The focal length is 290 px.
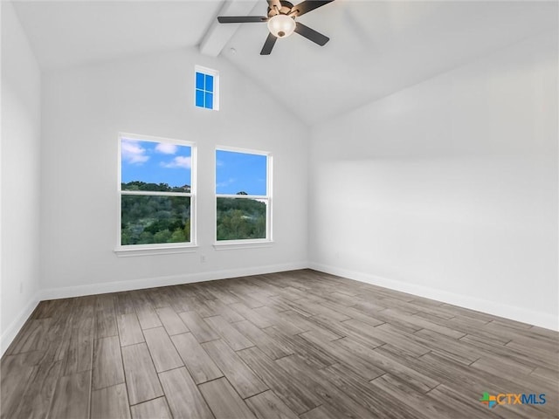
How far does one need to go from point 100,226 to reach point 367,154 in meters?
4.11

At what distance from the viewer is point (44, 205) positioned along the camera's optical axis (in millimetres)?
3639

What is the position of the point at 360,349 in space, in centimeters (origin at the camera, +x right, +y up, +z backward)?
(67, -116, -242)

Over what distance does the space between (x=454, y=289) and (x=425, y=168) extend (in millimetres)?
1605

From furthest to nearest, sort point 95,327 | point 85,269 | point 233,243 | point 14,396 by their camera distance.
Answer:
point 233,243 → point 85,269 → point 95,327 → point 14,396

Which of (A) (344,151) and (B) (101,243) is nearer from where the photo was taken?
(B) (101,243)

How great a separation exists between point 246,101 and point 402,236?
3445 mm

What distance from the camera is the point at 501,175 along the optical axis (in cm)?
325

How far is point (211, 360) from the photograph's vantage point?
7.32 feet

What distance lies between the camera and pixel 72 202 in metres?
3.80

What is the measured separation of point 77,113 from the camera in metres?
3.85

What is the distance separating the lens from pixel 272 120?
5.48 metres

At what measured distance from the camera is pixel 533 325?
297cm

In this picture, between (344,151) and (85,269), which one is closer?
(85,269)

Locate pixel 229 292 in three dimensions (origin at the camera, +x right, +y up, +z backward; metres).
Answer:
(-0.70, -1.16, -4.05)

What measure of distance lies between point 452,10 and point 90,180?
4.69 m

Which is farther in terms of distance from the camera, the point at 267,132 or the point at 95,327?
the point at 267,132

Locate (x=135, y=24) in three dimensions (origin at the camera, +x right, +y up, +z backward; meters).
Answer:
(-1.69, 2.18, -3.43)

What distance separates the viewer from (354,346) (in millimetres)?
2482

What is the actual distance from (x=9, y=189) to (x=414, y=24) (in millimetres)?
4323

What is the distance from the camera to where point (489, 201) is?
3.35 m

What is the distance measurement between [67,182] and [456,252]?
16.5ft

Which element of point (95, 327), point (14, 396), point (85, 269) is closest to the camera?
point (14, 396)
